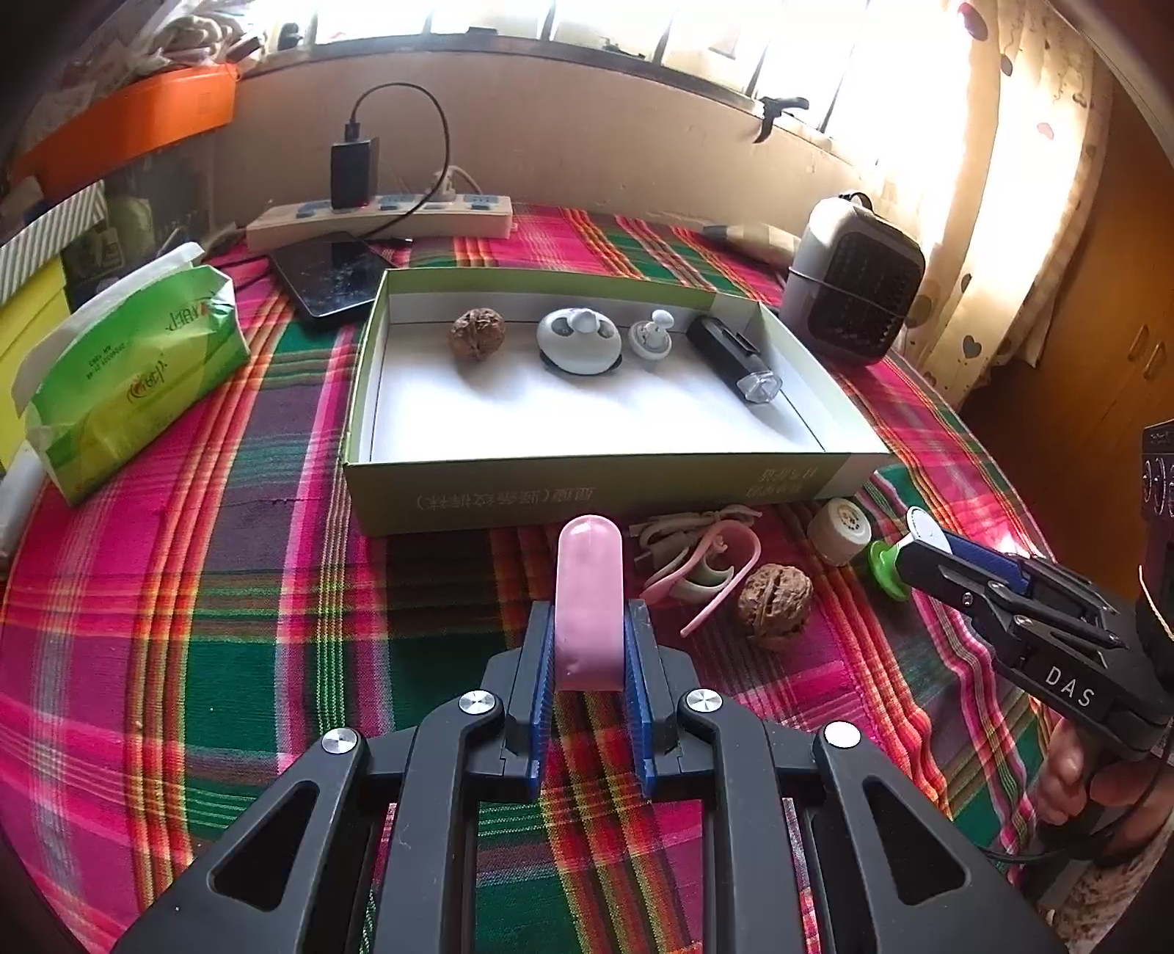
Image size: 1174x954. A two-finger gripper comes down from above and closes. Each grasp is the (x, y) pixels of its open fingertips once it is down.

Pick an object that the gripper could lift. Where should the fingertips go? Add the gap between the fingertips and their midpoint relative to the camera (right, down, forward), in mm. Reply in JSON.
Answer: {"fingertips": [[786, 531], [872, 549]], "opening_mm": 54, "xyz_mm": [114, 19, 188]}

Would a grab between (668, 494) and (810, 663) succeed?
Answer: No

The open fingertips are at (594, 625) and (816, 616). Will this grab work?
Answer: Yes

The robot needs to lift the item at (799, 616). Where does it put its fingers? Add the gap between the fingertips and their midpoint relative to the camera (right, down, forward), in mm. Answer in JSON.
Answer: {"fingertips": [[602, 579], [809, 621]], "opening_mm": 83, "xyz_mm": [45, 37, 152]}

